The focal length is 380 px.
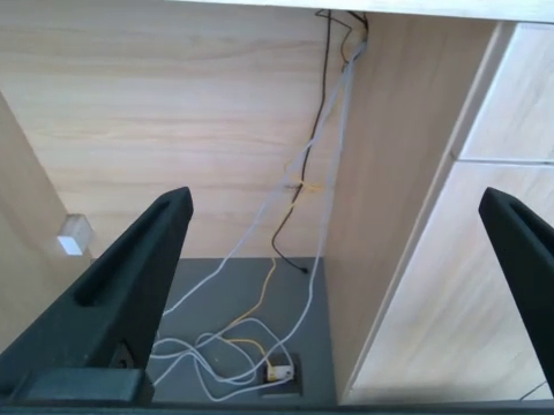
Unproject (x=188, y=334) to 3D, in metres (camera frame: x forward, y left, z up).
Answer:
(1.051, 0.232, -0.339)

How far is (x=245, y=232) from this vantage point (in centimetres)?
113.4

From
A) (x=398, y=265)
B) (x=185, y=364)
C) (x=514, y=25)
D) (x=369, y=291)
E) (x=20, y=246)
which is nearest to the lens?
(x=514, y=25)

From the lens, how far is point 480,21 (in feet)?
0.997

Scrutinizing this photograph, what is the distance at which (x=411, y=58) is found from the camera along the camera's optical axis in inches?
18.48

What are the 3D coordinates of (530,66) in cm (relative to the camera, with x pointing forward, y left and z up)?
(28.3, -19.0, 10.6)

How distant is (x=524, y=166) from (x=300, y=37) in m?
0.522

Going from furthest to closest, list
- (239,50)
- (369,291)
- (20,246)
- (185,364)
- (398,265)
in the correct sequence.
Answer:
(185,364)
(20,246)
(239,50)
(369,291)
(398,265)

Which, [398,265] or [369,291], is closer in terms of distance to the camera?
[398,265]

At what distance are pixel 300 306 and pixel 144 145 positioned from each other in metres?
0.582

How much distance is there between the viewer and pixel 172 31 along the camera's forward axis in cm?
75.4

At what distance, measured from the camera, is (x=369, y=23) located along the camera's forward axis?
68.4 centimetres

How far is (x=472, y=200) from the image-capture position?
38.4 cm

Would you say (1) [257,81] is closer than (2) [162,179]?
Yes

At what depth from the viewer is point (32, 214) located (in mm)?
933

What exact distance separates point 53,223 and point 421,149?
0.920m

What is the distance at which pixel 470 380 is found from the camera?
2.422ft

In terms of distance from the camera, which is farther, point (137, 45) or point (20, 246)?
point (20, 246)

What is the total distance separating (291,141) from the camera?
91.0 centimetres

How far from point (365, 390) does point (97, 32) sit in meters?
0.861

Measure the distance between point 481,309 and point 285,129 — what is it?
54.9 centimetres

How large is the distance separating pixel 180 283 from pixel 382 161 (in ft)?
2.571

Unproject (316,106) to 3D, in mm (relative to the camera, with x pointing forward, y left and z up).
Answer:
(846, -86, 216)
